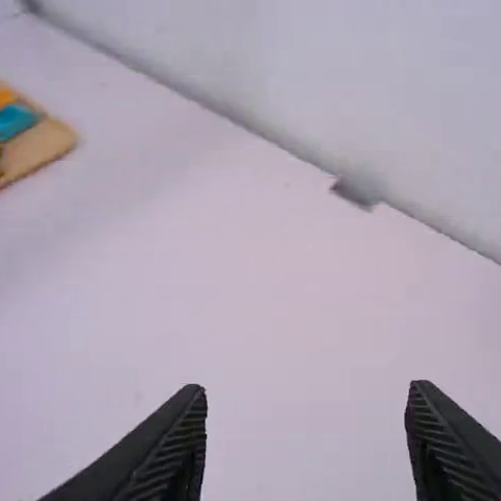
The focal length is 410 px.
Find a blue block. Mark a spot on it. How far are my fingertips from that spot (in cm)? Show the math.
Where the fingertips would meet: pixel (310, 405), depth ≈ 9.5 cm
Blue block: pixel (7, 122), depth ≈ 55.3 cm
Ahead = object depth - fingertip depth = 55.3 - 9.5 = 45.8 cm
Right of the fingertips ≈ -40.9 cm
Down from the fingertips ≈ -21.6 cm
Straight-line distance = √(ahead² + right² + down²) = √(45.8² + (-40.9)² + (-21.6)²) = 65.1 cm
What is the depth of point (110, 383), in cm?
38.3
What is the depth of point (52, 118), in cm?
59.0
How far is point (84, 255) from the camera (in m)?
0.466
